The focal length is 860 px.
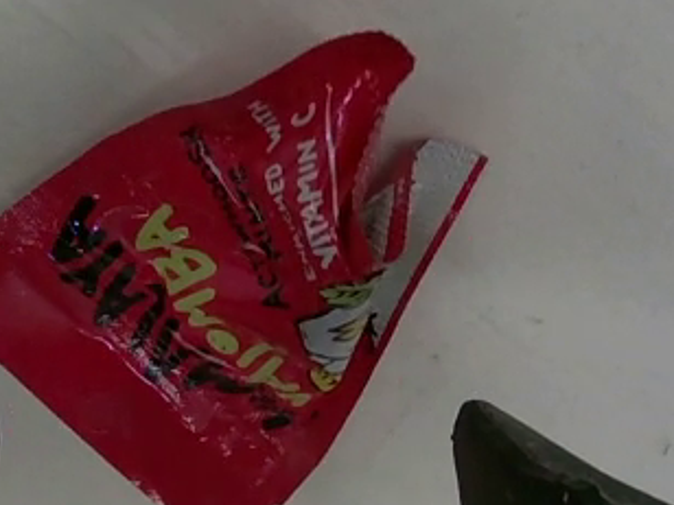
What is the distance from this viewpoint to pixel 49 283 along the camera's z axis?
16.3cm

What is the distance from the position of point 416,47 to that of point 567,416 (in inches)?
3.66

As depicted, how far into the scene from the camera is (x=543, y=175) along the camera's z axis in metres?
0.16

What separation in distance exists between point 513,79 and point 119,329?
0.289 ft

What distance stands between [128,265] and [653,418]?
12.0cm

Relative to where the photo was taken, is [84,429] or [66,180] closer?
[66,180]

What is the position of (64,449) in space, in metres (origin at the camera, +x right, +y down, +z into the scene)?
(-0.067, 0.048, 0.201)

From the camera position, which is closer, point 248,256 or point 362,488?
point 248,256

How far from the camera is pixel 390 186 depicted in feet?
0.48

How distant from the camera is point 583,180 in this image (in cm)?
16.3

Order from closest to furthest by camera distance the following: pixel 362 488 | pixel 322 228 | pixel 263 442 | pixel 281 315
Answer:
pixel 322 228, pixel 281 315, pixel 263 442, pixel 362 488

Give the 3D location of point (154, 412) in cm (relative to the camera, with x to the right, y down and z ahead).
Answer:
(-3.9, 3.4, 17.9)

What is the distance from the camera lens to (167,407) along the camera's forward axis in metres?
0.18

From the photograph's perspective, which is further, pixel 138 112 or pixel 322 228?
pixel 138 112

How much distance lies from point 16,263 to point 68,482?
7.4cm

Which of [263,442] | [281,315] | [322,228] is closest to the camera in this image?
[322,228]

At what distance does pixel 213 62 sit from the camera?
151 millimetres

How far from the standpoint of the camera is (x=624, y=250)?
172 mm

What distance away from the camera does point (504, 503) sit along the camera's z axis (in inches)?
4.73

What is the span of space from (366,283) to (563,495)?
49mm

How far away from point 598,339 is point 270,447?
0.07 metres

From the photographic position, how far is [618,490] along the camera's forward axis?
102 mm

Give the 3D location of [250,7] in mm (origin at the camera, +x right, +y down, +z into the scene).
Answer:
(-15, -41, 146)
